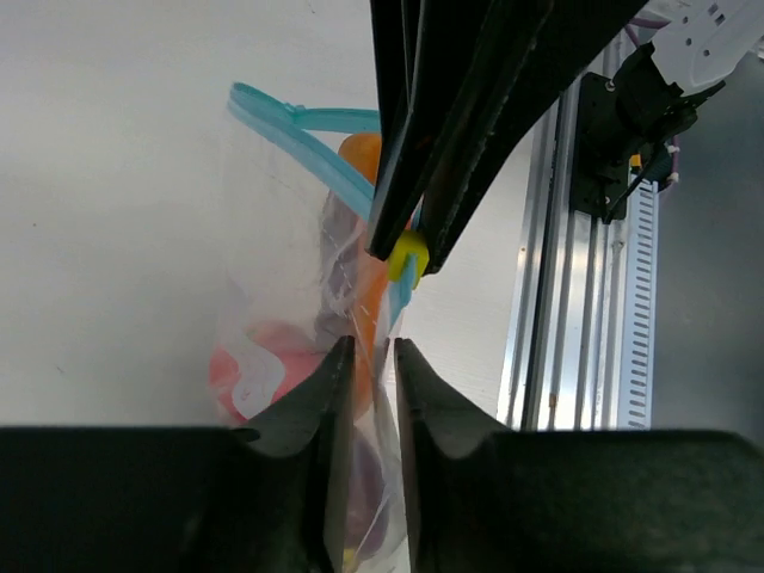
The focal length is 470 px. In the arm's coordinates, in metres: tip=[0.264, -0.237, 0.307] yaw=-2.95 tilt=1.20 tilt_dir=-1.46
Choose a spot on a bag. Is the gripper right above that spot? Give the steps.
Bag: pixel (306, 287)
Going straight down, the gripper lands at: (318, 412)
Offset right in the picture ≈ -0.017 m
Offset up in the picture ≈ 0.115 m
Picture right, in the arm's axes = (cos(yaw), sin(yaw)) = (cos(-2.95), sin(-2.95)) = (-0.982, -0.190)
Picture up, in the arm's axes = (-sin(yaw), cos(yaw)) = (0.190, -0.982)
Move = offset right × picture right + offset up × picture up = -0.017 × (-0.982, -0.190) + 0.115 × (0.190, -0.982) = (0.039, -0.110) m
Target = tip + move = (0.264, -0.237) + (0.039, -0.110) = (0.303, -0.347) m
Distance to move = √(0.039² + (-0.110)²) = 0.117 m
Lined up (within 0.02 m)? 0.117 ≥ 0.02, so no
